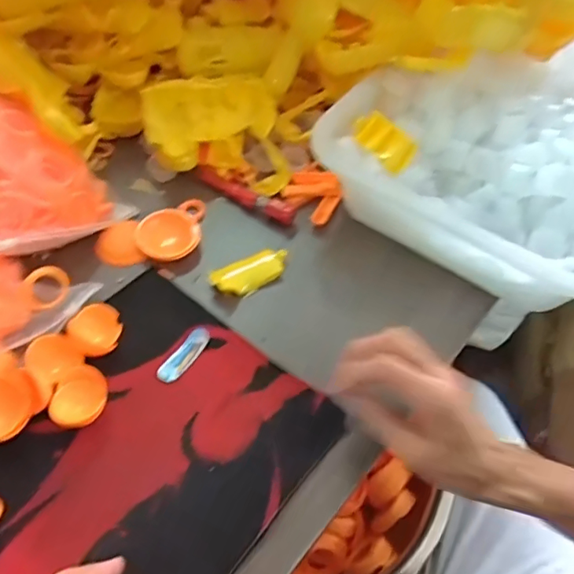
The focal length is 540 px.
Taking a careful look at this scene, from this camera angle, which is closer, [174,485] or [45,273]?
[174,485]

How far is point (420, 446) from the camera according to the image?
1.136 ft

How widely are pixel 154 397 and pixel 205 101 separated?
0.317 meters

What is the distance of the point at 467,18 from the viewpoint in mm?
499

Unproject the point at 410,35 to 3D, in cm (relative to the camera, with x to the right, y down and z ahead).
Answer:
(13.2, -27.0, 57.8)

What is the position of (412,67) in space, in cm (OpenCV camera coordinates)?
(11.6, -20.4, 50.0)

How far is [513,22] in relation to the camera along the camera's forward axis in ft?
1.754

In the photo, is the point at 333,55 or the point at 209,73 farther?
the point at 209,73

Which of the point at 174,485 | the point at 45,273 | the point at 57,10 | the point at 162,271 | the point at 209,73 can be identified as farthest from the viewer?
the point at 209,73

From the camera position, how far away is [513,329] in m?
0.658

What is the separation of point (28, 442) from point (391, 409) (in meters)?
0.265

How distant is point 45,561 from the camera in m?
0.352

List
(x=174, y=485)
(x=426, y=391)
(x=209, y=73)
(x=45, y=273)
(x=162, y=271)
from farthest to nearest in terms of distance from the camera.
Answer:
(x=209, y=73)
(x=162, y=271)
(x=45, y=273)
(x=174, y=485)
(x=426, y=391)

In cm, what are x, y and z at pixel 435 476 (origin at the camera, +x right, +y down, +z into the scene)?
(9.6, 12.3, 34.9)

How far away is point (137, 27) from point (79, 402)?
430 mm

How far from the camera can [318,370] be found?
0.440m

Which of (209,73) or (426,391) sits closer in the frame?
(426,391)

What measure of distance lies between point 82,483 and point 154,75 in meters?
0.470

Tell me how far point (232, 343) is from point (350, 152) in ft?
0.635

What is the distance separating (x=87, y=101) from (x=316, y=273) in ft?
1.150

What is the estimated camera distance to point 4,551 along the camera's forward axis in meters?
0.358

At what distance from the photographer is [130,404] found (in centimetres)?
41.9

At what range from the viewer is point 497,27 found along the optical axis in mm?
539
